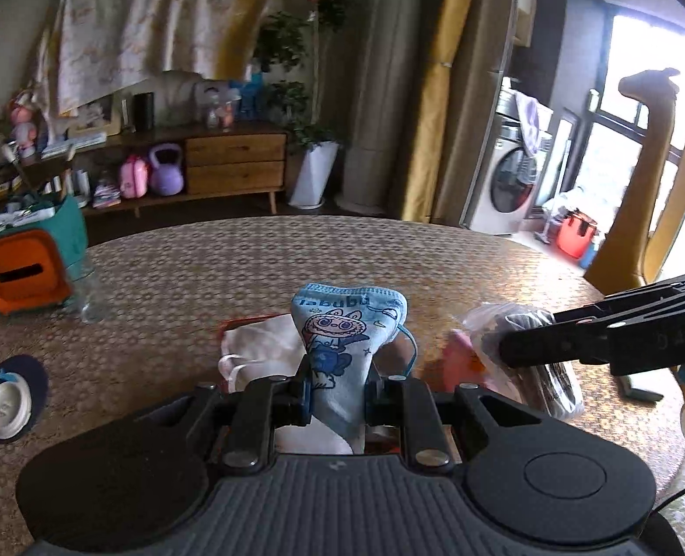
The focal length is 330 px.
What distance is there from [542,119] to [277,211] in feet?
6.004

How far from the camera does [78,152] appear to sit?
111.7 cm

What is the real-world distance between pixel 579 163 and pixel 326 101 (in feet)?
7.400

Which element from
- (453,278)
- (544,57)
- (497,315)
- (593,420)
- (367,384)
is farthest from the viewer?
(544,57)

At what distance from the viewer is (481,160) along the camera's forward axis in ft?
5.440

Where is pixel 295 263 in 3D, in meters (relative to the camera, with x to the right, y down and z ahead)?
(-0.080, -0.024, 0.552)

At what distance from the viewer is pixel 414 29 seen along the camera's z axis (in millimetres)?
1306

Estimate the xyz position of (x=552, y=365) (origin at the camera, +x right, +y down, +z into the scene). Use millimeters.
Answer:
(110, 45, 142)

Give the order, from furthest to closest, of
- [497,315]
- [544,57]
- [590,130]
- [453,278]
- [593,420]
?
[590,130] → [544,57] → [453,278] → [593,420] → [497,315]

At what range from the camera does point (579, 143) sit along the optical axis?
2.100m

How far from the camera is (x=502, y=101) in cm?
151.8

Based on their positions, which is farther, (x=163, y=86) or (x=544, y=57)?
(x=544, y=57)

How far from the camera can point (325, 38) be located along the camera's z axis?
55.71 inches

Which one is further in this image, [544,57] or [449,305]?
[544,57]

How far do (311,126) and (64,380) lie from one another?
1.619 meters

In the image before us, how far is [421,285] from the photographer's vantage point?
1.822 feet

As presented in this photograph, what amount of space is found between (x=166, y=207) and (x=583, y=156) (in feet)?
10.635

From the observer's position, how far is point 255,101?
1.605 meters

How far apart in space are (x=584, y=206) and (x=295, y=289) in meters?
2.787

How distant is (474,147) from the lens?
5.093 feet

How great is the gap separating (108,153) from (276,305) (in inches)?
61.60

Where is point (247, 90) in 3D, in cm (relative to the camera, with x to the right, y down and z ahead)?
(-51.3, -103.3, 153.2)

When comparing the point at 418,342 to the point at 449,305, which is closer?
the point at 418,342
